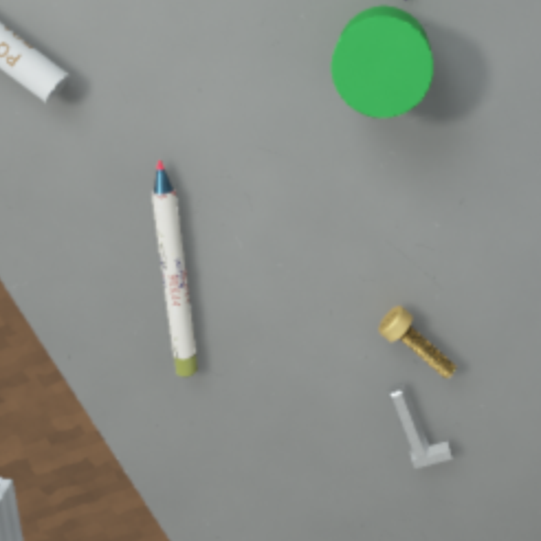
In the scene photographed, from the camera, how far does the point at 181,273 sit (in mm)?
362

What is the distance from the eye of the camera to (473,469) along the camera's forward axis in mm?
393

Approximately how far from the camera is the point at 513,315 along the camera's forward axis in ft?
1.167

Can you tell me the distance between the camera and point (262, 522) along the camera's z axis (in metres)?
0.423

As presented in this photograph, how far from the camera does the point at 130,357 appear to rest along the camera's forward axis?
1.289ft

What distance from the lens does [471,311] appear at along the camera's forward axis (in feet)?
1.174

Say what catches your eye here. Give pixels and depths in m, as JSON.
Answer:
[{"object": "cylinder", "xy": [383, 62], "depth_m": 0.286}, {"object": "bolt", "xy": [414, 339], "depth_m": 0.356}, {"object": "hex key", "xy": [414, 429], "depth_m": 0.378}, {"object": "battery", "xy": [3, 47], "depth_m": 0.324}]

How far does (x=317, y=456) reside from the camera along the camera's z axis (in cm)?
40.2
